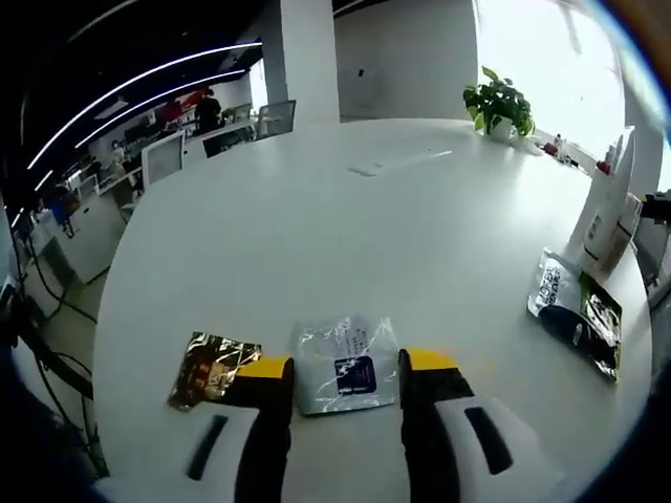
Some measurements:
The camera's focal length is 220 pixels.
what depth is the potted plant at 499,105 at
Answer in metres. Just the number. 0.593
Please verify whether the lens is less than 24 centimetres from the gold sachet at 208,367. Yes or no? Yes
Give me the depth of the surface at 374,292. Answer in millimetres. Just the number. 159
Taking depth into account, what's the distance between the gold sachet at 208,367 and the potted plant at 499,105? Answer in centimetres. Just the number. 113.5
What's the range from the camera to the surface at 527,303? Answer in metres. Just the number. 0.128
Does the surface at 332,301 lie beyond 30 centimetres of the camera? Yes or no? No
